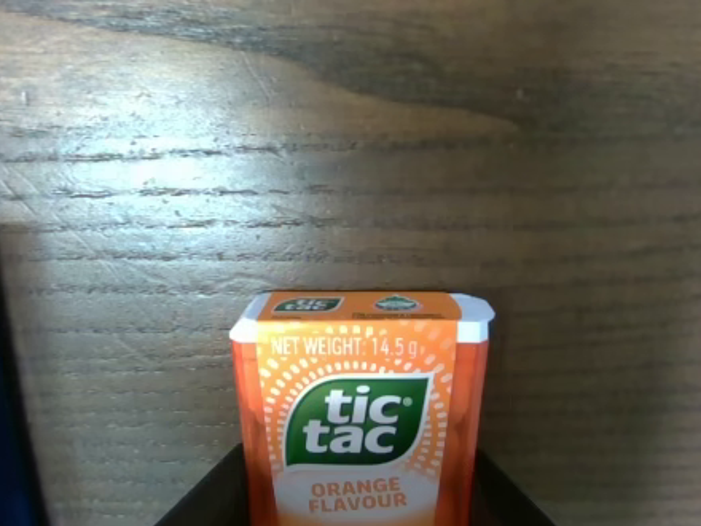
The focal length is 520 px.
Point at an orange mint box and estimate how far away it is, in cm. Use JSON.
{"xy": [362, 361], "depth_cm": 7.4}
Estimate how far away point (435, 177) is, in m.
0.084
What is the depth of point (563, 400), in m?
0.095
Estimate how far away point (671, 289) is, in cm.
9.0
